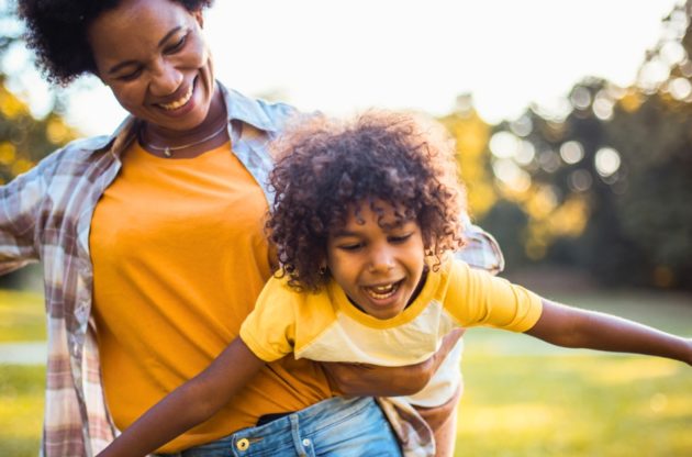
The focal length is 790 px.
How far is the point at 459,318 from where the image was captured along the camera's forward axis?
7.28ft

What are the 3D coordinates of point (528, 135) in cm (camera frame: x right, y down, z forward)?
(1031, -523, 4475)

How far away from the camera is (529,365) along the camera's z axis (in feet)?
44.8

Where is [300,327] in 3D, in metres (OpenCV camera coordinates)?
(-0.12, 0.27, 2.14)

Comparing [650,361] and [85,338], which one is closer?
[85,338]

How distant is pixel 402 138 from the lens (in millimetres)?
2209

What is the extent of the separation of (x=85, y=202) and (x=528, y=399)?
8.60m

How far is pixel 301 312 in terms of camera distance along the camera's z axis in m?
2.17

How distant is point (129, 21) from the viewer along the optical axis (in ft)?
7.70

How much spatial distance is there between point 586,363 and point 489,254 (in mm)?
11943

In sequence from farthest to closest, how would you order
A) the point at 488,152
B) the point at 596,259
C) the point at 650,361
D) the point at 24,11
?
the point at 488,152, the point at 596,259, the point at 650,361, the point at 24,11

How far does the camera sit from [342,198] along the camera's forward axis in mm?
2096

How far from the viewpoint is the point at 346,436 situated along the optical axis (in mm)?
2293

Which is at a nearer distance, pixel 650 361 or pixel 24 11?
pixel 24 11

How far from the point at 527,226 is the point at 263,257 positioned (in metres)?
39.3

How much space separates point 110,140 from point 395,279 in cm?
110

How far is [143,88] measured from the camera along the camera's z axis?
238cm

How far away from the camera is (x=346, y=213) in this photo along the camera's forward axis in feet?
6.94

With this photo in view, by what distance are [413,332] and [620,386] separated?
969cm

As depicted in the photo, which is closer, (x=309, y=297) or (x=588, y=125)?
(x=309, y=297)

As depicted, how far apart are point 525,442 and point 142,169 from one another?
587cm

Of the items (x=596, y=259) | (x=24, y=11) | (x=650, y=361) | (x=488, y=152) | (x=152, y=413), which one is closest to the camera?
(x=152, y=413)

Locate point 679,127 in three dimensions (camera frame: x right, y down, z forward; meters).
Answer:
(12.59, -3.80, 29.97)
